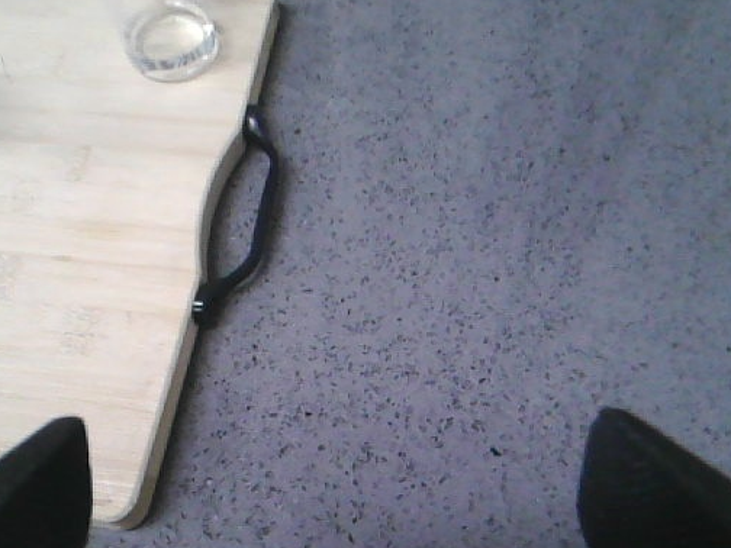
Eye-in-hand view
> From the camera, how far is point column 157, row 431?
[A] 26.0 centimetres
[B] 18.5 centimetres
[A]
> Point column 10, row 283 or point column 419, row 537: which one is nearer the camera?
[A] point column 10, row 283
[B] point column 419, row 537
[B]
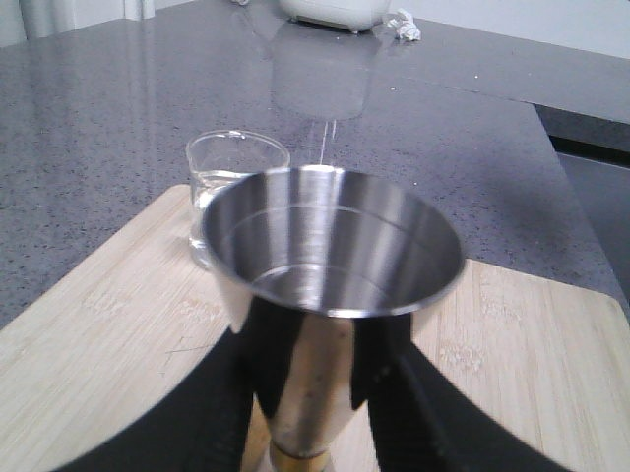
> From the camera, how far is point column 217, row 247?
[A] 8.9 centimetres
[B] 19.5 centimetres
[A]
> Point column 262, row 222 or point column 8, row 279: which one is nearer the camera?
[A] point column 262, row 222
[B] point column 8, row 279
[A]
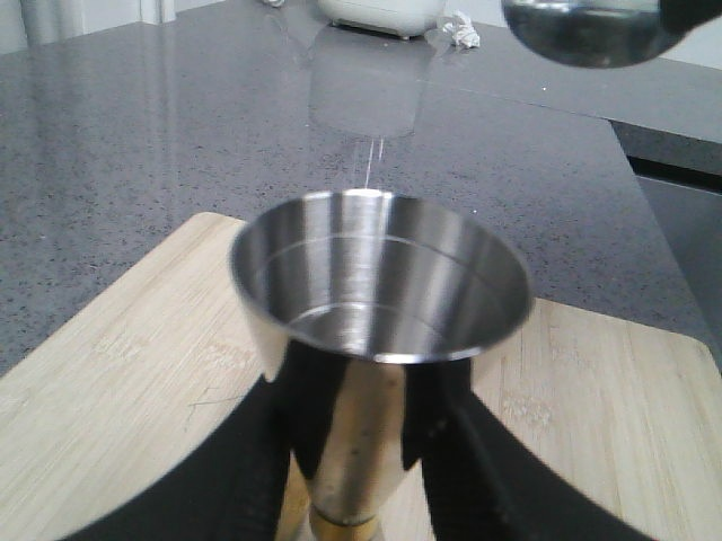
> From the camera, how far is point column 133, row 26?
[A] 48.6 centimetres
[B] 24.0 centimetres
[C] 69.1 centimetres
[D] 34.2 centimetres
[C]
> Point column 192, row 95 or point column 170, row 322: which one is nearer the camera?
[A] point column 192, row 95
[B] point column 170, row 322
[B]
